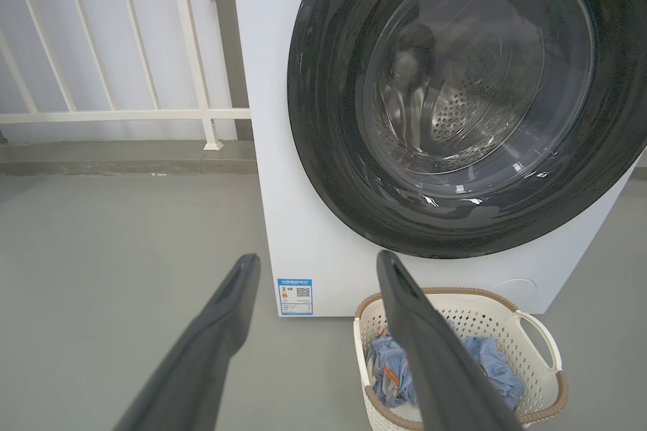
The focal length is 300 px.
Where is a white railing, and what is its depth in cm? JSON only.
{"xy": [206, 114], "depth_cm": 119.2}
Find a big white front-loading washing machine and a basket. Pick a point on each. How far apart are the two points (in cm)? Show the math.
Big white front-loading washing machine: pixel (456, 114), depth ≈ 44.3 cm
Basket: pixel (486, 316), depth ≈ 53.6 cm
Difference in the image plane ≈ 35.0 cm
Depth difference = 53.6 - 44.3 = 9.3 cm
Total distance = √(difference in the image plane² + depth difference²) = √(35.0² + 9.3²) = 36.2 cm
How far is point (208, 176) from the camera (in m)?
1.207
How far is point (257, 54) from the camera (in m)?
0.350
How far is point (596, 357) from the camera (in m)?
0.560
